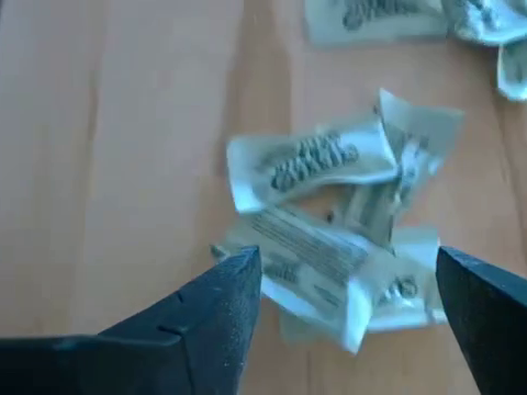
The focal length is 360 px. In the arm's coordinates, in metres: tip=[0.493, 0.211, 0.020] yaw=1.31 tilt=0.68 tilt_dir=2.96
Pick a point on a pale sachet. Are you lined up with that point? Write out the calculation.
Pale sachet: pixel (281, 165)
Spot straight below the gripper: (351, 264)
Gap right in the image ~ -0.024 m
Gap up in the image ~ 0.035 m
Image right, in the arm's axes = (cos(yaw), sin(yaw)) = (cos(1.31), sin(1.31)) = (0.258, 0.966)
Image up, in the arm's axes = (-sin(yaw), cos(yaw)) = (-0.966, 0.258)
Move = gap right * image right + gap up * image up = -0.024 * (0.258, 0.966) + 0.035 * (-0.966, 0.258) = (-0.040, -0.014) m
Target = tip + move = (0.493, 0.211) + (-0.040, -0.014) = (0.453, 0.197) m
Distance to move = sqrt((-0.040)**2 + (-0.014)**2) = 0.042 m
Lined up (within 0.02 m)? 0.042 >= 0.02, so no
